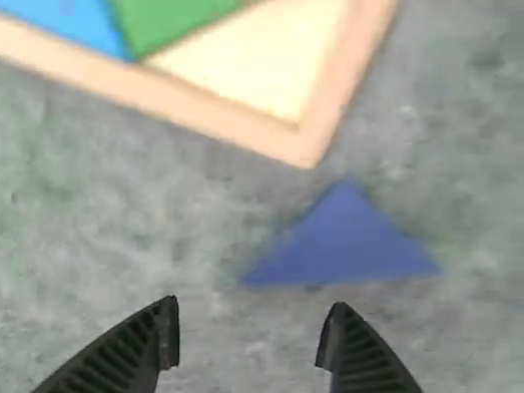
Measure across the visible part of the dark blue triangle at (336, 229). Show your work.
Real size: about 3.6 cm
Edge pixels: (333, 184), (341, 281)
Size in pixels = sqrt((341 - 333)^2 + (281 - 184)^2) = 97 px
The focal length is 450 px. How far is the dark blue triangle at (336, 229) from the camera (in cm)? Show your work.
Distance = focal length * real size / size in pixels = 450 * 3.6 / 97 = 16.7 cm
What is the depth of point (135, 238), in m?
0.155
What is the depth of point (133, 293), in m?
0.163
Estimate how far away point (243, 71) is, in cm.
13.3
